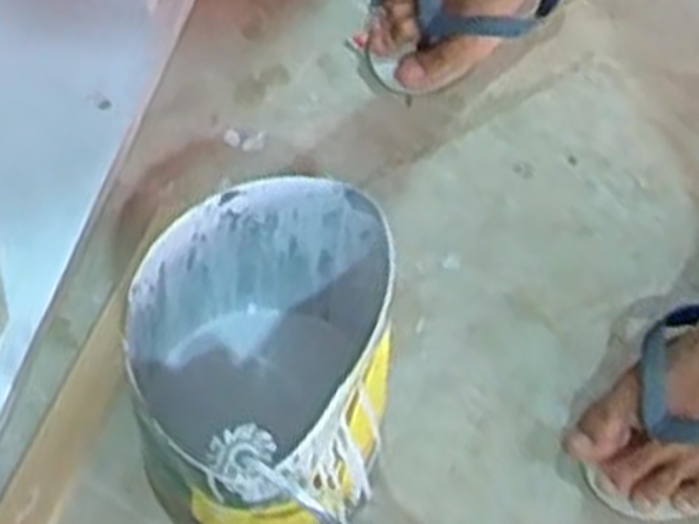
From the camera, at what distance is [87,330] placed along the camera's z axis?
92.3 cm

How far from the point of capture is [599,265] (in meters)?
1.005

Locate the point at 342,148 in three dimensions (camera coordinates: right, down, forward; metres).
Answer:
(-0.006, -0.091, 1.016)

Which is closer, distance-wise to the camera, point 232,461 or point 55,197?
point 232,461

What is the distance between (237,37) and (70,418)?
371 millimetres

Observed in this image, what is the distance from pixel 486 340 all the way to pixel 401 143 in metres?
0.170

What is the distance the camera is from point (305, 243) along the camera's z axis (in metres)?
0.822

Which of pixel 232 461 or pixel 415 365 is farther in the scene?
pixel 415 365

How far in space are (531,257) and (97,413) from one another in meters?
0.373

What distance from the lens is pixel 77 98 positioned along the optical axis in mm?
912

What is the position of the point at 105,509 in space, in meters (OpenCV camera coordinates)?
(-0.169, 0.172, 0.876)

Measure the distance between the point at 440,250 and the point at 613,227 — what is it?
141 mm

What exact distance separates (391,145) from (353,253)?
0.718 ft

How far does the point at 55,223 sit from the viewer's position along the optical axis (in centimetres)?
87.3

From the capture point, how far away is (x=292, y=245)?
0.826 metres

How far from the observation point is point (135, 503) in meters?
0.883

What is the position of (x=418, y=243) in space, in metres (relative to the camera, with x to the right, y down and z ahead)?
(0.054, -0.015, 1.003)

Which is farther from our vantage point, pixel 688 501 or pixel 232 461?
pixel 688 501

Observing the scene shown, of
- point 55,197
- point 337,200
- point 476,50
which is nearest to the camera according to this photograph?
point 337,200

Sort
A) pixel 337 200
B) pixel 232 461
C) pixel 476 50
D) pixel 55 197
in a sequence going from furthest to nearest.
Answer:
pixel 476 50 → pixel 55 197 → pixel 337 200 → pixel 232 461

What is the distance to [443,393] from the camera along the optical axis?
0.929 metres

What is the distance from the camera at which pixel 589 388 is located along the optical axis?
94.3 cm

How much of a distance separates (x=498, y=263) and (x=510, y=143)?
3.89 inches
